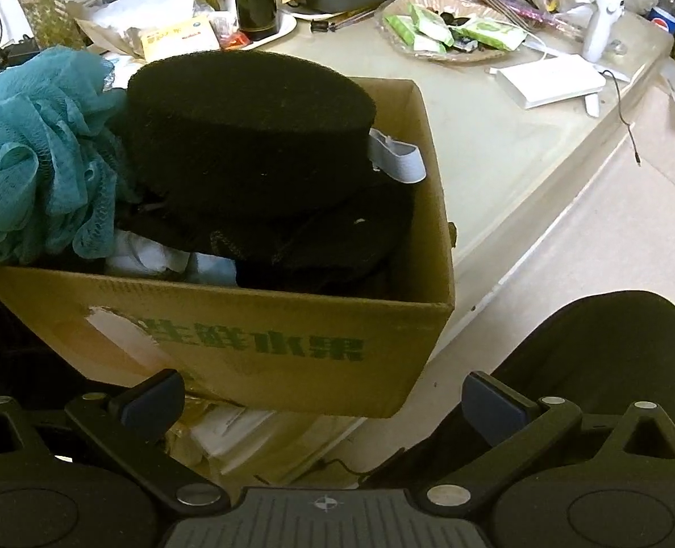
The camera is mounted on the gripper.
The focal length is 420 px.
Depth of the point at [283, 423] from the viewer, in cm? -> 32.2
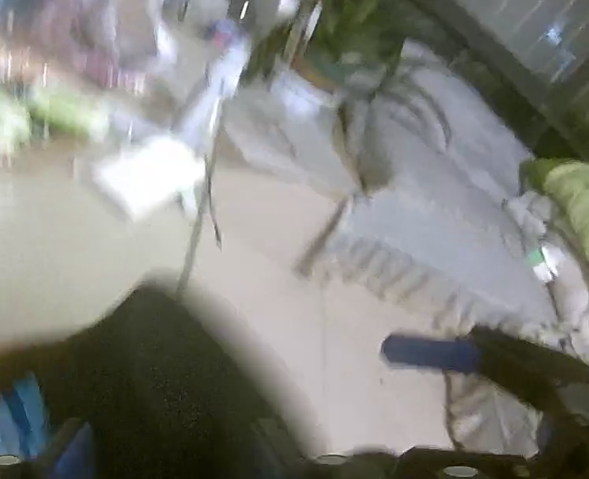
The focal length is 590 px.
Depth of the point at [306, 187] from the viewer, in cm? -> 155.6
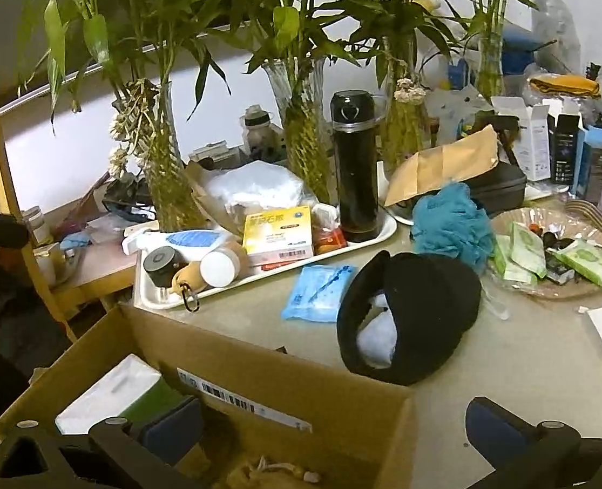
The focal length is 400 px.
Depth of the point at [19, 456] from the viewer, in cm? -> 6.4
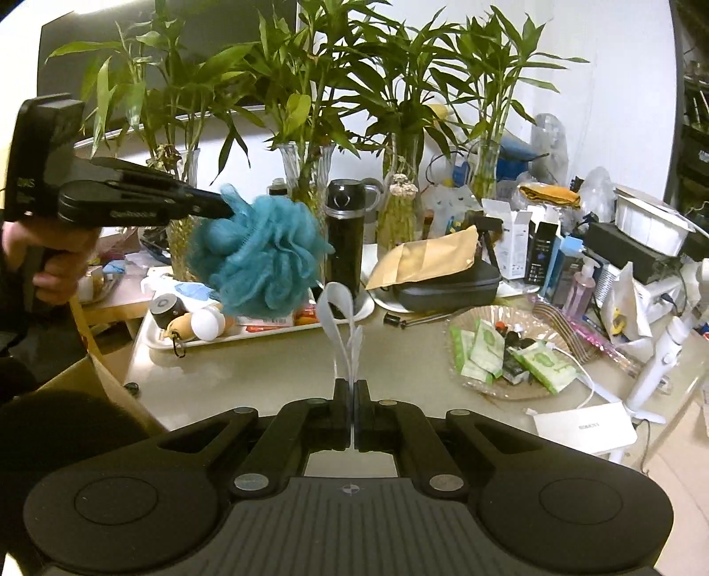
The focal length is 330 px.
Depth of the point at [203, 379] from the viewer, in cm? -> 45.7
